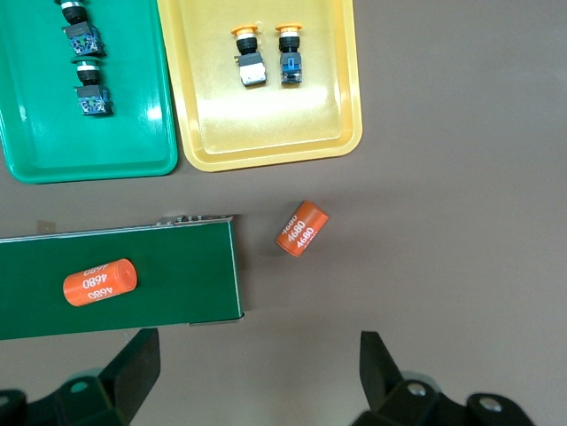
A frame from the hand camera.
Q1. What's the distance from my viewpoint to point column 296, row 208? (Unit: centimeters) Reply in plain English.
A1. 55.4 centimetres.

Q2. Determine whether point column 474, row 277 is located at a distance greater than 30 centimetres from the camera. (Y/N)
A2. Y

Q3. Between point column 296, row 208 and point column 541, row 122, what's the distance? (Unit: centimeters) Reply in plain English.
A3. Roughly 41.0 centimetres.

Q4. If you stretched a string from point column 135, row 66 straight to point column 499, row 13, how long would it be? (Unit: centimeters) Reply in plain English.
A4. It's about 54.4 centimetres.

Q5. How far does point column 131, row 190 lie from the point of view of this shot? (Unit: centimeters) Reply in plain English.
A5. Its depth is about 54.1 centimetres.

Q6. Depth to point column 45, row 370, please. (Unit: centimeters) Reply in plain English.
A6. 59.9 centimetres or so.

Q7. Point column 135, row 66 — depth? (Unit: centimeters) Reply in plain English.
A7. Point column 135, row 66 sits about 50.3 centimetres away.

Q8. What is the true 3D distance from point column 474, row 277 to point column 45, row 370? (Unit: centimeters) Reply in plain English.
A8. Approximately 76.7 centimetres.

